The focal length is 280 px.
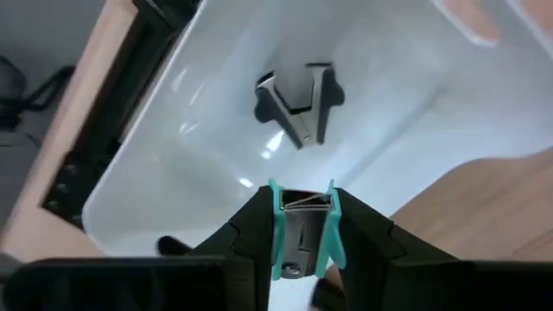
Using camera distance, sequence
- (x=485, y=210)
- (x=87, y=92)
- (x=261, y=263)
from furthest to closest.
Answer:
(x=485, y=210)
(x=87, y=92)
(x=261, y=263)

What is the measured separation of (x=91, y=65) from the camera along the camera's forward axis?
0.180m

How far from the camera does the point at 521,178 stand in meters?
0.201

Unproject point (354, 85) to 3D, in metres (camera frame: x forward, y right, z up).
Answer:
(0.180, 0.049, 0.047)

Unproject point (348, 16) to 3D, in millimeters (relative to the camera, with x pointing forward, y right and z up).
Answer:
(164, 41, 83)

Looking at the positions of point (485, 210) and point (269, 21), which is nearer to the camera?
point (269, 21)

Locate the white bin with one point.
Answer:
[174,147]

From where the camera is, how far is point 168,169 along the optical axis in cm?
19.2

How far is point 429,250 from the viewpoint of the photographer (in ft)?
0.205

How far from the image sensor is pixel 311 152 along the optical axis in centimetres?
20.2

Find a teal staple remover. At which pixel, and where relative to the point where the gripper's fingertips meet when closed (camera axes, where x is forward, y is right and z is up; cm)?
[301,207], offset (-1.4, -0.2, 0.2)

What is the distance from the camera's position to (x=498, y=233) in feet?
0.729

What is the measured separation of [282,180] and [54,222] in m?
0.203

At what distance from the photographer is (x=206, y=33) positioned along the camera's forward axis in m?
0.161

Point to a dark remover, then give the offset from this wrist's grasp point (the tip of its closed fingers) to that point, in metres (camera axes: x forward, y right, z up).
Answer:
(327, 99), offset (0.073, 0.022, 0.057)

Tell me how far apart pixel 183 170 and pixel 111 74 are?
0.249 feet

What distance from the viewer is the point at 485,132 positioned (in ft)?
0.454

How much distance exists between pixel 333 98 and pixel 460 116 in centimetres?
8.6

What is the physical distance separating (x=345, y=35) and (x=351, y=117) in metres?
0.051

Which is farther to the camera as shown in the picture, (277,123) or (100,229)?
(277,123)
